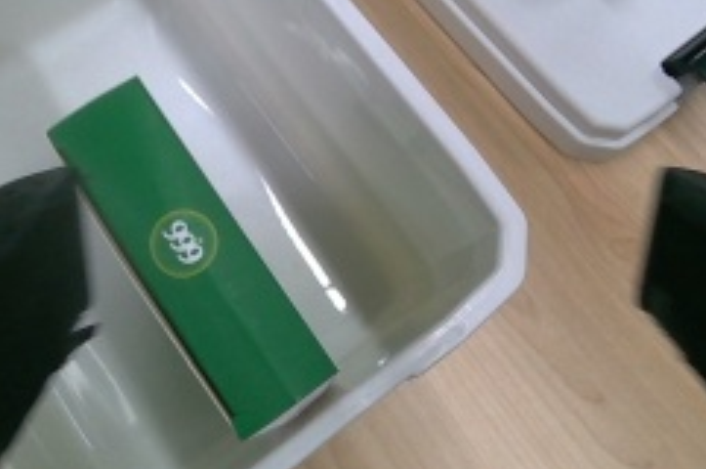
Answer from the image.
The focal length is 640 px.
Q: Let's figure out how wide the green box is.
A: 26 mm
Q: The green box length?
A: 90 mm
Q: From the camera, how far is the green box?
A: 148 mm
